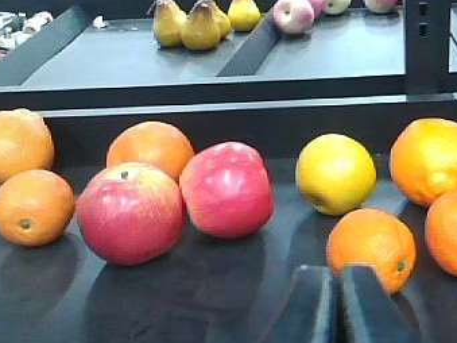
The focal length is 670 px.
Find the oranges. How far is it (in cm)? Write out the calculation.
Position in the image: (372, 249)
Edges: (332, 231), (415, 262)
Size in pixels = sqrt((415 - 332)^2 + (262 - 231)^2) = 89 px
True size ≈ 7.3 cm
Distance from the camera = focal length * true size / size in pixels = 670 * 7.3 / 89 = 55.0 cm
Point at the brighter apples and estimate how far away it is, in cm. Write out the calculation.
Position in the image: (131, 214)
Edges: (82, 231), (181, 194)
Size in pixels = sqrt((181 - 82)^2 + (231 - 194)^2) = 106 px
True size ≈ 9.1 cm
Distance from the camera = focal length * true size / size in pixels = 670 * 9.1 / 106 = 57.5 cm
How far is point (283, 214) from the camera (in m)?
0.71
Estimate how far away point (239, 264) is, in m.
0.62
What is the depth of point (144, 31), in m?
1.45
